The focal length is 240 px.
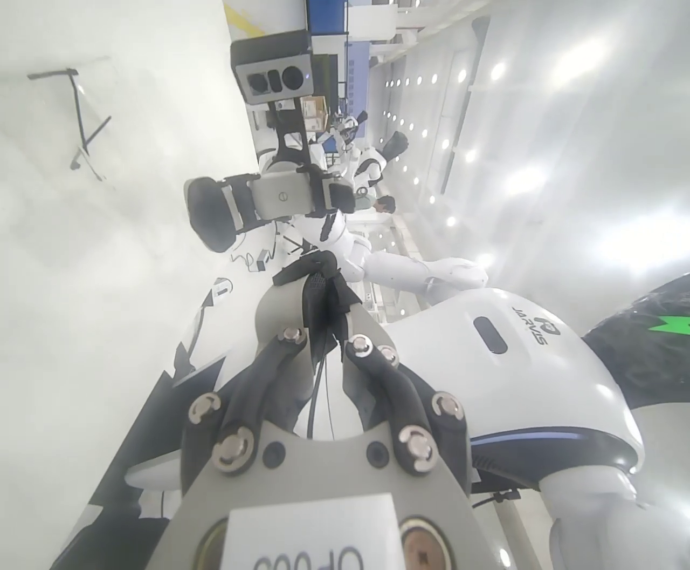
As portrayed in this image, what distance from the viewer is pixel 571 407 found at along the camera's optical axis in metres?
0.299

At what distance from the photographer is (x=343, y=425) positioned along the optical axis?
13.95 inches

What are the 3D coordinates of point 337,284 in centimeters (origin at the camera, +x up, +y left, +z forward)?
(-0.1, -0.3, 12.5)

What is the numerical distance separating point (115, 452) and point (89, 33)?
0.435 meters

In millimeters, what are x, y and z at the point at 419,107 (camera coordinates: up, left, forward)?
(4393, -2183, 6020)

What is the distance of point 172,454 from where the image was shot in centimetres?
46.8

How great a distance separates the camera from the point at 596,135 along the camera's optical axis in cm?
337.9

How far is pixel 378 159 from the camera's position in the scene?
2.194 metres

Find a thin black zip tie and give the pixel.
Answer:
(312,410)

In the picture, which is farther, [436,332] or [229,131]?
[229,131]

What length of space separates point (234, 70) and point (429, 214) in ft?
21.943

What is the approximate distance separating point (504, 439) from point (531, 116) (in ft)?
18.587

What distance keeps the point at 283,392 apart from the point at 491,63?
6698 mm

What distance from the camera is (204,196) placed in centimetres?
18.5

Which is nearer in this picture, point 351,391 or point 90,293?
point 351,391

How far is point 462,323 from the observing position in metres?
0.405

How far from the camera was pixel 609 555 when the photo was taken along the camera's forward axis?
0.775 feet
